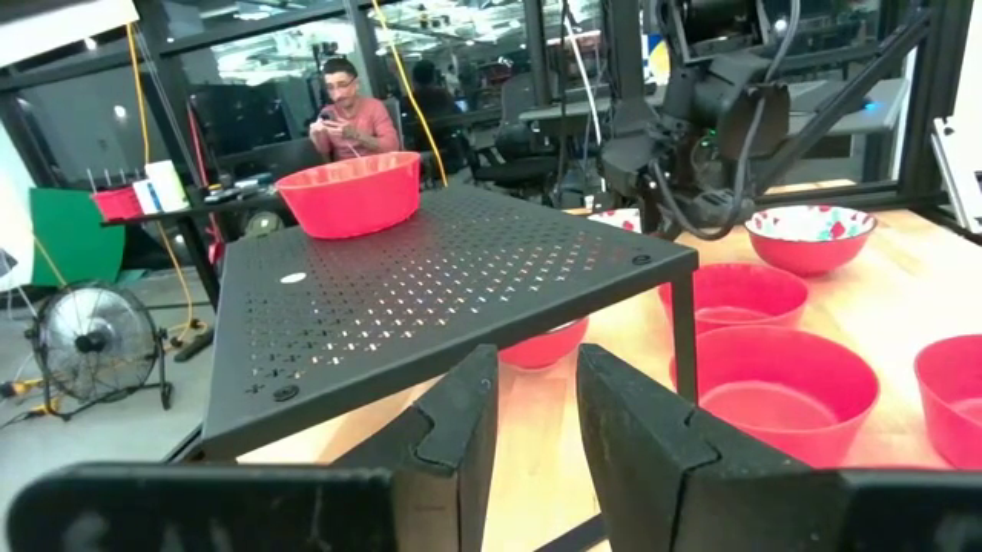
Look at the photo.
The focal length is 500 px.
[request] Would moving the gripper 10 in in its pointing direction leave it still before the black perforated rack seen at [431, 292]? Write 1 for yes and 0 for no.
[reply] 0
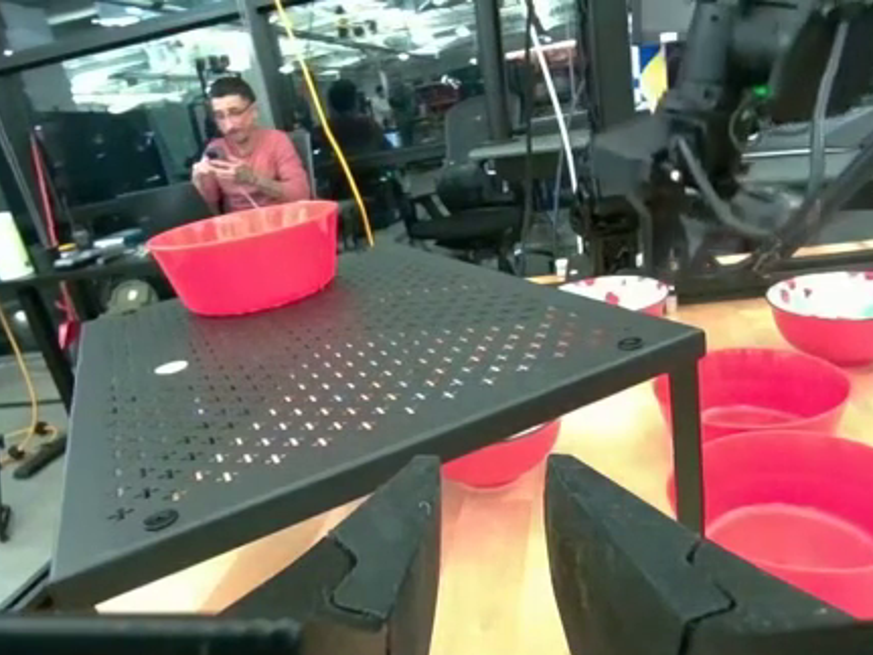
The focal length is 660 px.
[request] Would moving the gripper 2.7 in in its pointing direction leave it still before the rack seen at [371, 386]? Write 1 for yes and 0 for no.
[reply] 1
